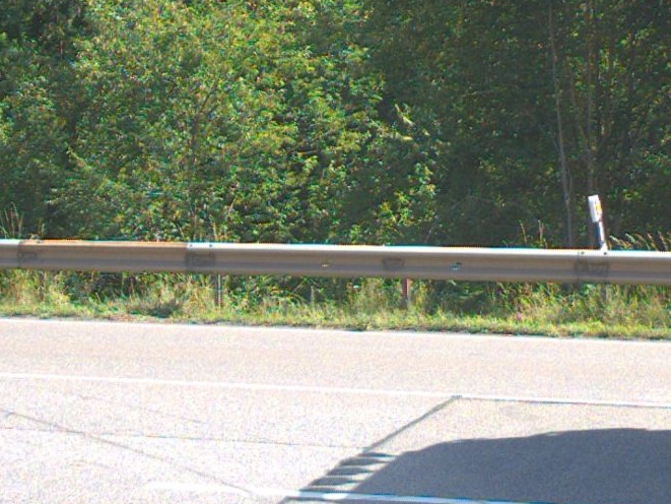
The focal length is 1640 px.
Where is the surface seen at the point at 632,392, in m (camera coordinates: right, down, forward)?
(2.05, 0.92, 11.31)

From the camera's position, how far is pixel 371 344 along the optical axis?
1429 centimetres

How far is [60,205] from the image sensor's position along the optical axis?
25.5 metres

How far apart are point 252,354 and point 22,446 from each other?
4565mm

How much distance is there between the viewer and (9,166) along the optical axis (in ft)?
85.8

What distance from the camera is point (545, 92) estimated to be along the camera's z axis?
69.1 ft

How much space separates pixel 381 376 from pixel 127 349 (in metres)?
2.66

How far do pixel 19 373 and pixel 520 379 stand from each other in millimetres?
3716

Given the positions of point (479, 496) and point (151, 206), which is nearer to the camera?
point (479, 496)

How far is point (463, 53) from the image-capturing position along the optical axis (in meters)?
20.3

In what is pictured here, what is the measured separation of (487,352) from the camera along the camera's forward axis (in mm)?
13772

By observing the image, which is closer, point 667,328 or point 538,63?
point 667,328

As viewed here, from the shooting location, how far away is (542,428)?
974cm

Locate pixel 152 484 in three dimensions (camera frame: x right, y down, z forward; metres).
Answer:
(-0.89, 1.07, 8.06)

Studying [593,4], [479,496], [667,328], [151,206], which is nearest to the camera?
[479,496]

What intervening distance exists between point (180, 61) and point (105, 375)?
43.6ft

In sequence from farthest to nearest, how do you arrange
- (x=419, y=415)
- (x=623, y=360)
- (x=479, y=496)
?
(x=623, y=360)
(x=419, y=415)
(x=479, y=496)

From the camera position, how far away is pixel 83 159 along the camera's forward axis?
22.3m

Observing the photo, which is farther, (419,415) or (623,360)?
(623,360)

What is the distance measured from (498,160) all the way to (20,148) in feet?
24.7

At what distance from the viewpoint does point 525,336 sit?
14897mm

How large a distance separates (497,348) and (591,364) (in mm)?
1382

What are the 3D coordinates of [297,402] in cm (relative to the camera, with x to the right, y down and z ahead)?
(-25, 95, 1089)
